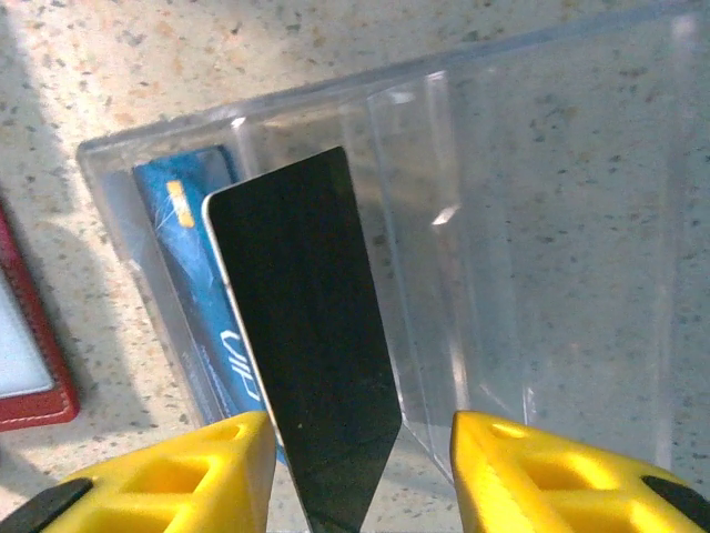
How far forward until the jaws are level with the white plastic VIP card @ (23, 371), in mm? 42mm
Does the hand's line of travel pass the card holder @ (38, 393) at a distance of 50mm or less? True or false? false
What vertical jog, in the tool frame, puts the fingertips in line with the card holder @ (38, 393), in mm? down 28mm
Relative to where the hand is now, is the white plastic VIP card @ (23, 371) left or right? left
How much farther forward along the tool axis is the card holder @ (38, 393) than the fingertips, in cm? 4.1cm
